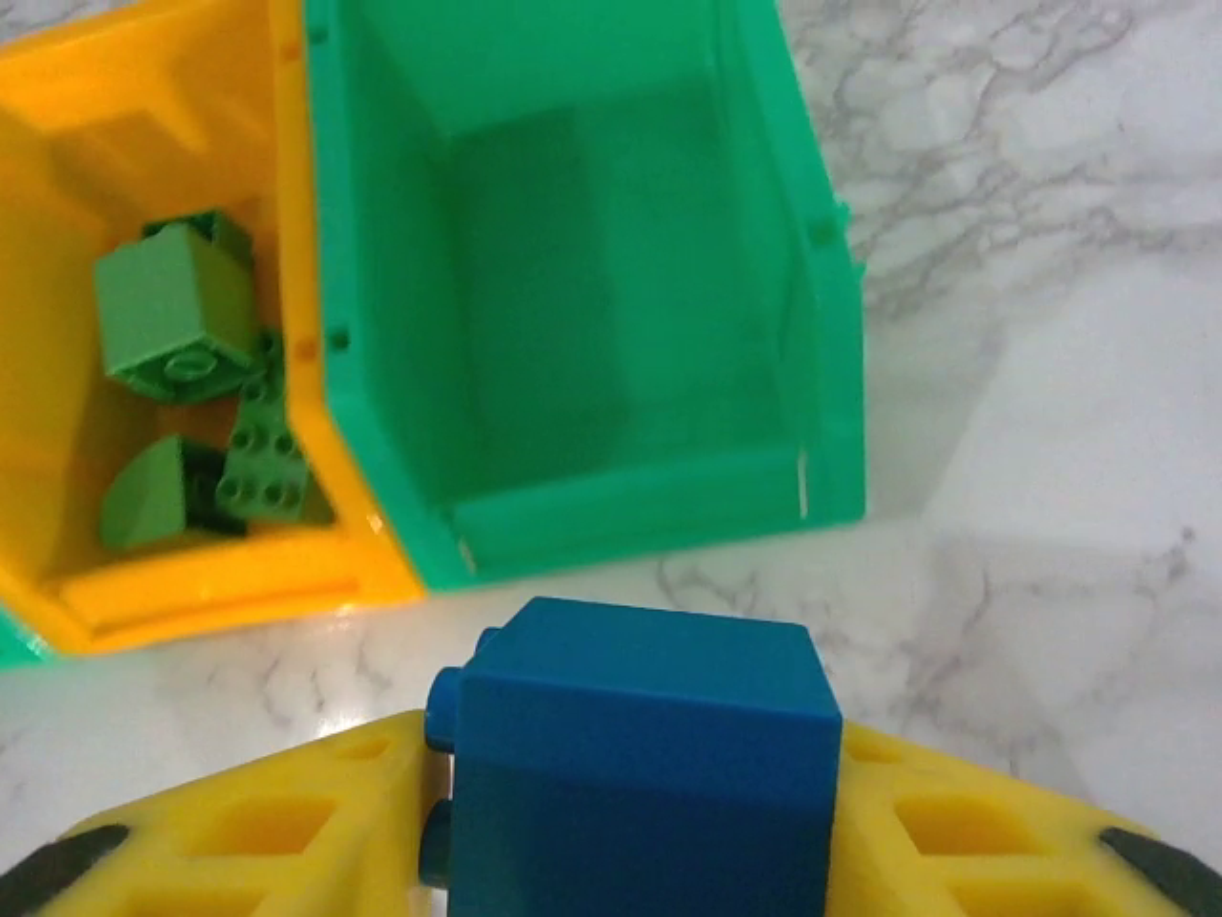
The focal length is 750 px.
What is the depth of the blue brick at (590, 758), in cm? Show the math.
Physical size ≈ 3.6 cm
Endpoints: (455, 758), (837, 758)
Apparent size = 837 − 455 = 382 px
Depth = focal length × physical size ÷ apparent size = 750 × 3.6 ÷ 382 = 7.1 cm
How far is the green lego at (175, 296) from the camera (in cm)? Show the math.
Physical size ≈ 5.4 cm
Endpoints: (169, 226), (185, 401)
Apparent size = √((185 − 169)² + (401 − 226)²) = 176 px
Depth = focal length × physical size ÷ apparent size = 750 × 5.4 ÷ 176 = 23.0 cm
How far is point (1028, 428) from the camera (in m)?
0.22
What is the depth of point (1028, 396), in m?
0.22
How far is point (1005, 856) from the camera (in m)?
0.06
